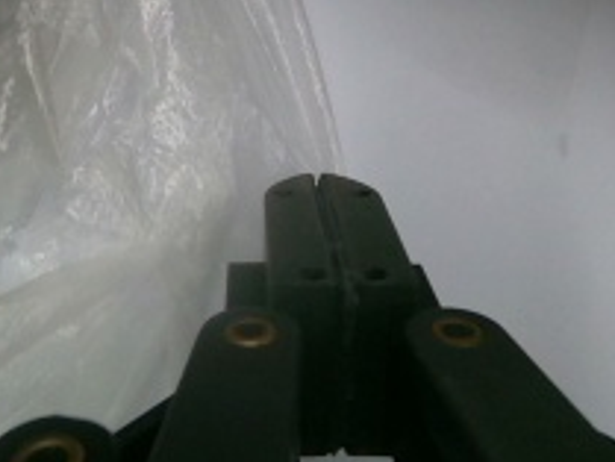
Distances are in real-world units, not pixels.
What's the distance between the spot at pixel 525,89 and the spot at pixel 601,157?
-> 2.2 cm.
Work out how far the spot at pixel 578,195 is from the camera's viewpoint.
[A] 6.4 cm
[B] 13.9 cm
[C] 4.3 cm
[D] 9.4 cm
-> [B] 13.9 cm
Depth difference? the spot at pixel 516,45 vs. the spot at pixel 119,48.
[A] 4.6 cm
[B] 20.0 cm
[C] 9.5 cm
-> [A] 4.6 cm
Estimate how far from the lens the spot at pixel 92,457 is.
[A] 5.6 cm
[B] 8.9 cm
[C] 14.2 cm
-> [A] 5.6 cm
